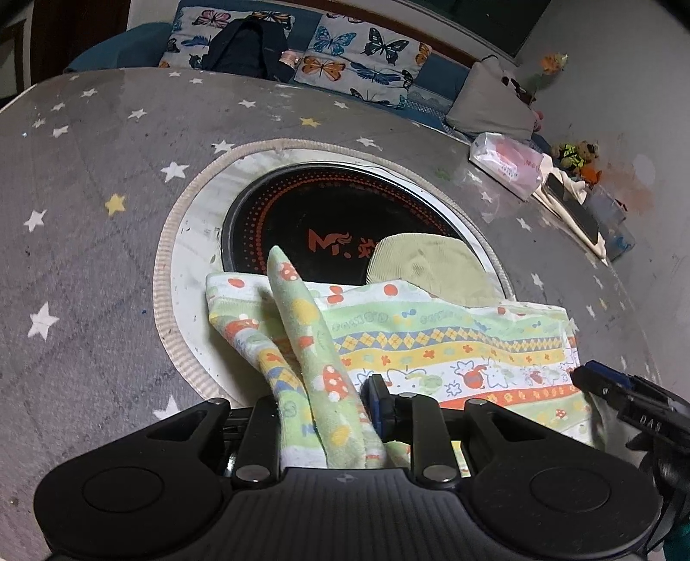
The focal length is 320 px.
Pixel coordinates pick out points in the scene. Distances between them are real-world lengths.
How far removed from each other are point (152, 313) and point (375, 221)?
7.74 inches

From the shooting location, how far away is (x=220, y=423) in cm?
8.5

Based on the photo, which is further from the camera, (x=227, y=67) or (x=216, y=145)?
(x=227, y=67)

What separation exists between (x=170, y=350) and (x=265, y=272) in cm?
8.2

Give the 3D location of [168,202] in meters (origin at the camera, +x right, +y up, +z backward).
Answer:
(-0.134, 0.076, -0.205)

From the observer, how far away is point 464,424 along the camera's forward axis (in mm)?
91

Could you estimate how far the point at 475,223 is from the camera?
338 millimetres

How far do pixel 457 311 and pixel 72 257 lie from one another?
26.5 centimetres

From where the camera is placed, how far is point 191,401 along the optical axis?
0.142 m

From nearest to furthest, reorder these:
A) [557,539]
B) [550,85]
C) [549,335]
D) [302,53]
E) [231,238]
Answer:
[557,539], [231,238], [549,335], [302,53], [550,85]

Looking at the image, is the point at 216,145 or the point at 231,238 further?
the point at 216,145

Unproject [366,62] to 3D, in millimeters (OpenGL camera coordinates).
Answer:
(98, 1221, -1286)

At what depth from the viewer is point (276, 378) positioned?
12.2 centimetres

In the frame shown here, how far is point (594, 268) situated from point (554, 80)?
223.9 centimetres

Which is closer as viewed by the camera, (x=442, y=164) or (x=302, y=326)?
(x=302, y=326)

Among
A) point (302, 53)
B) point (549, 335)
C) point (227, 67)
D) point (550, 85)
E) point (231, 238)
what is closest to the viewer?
point (231, 238)

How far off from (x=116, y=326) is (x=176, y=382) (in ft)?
0.163

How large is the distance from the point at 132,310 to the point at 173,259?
0.150 ft

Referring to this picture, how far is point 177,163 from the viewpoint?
0.757ft

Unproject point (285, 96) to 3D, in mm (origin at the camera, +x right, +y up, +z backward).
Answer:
(-85, 288, -374)

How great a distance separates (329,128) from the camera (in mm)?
349

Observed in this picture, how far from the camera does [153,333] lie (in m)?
0.153

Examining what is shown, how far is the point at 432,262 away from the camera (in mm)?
244
